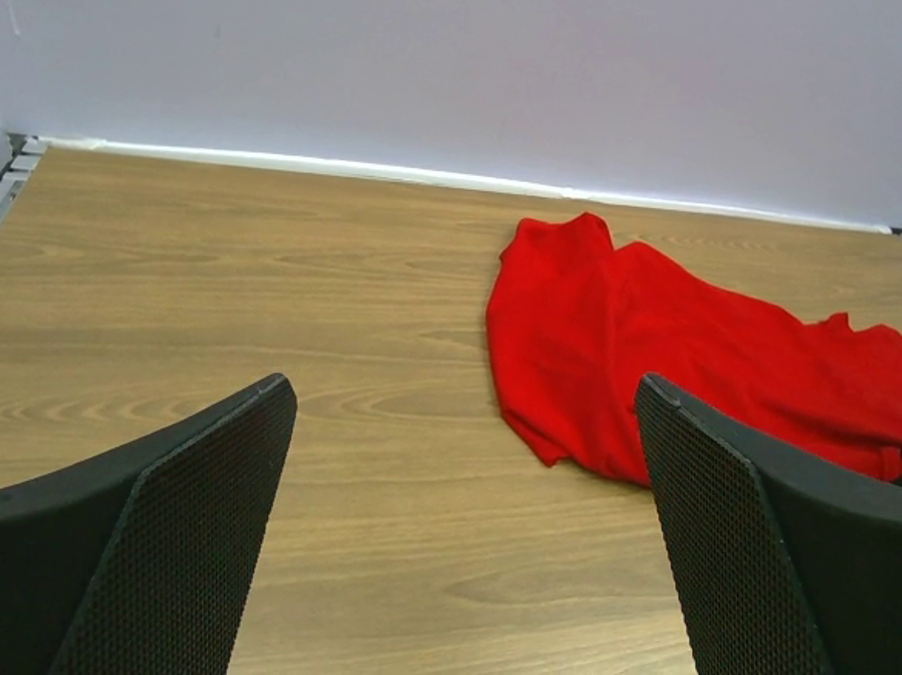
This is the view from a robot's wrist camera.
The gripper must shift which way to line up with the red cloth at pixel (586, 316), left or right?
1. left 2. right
2.
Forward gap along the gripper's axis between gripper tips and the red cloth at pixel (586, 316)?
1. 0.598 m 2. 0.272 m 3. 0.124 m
2.
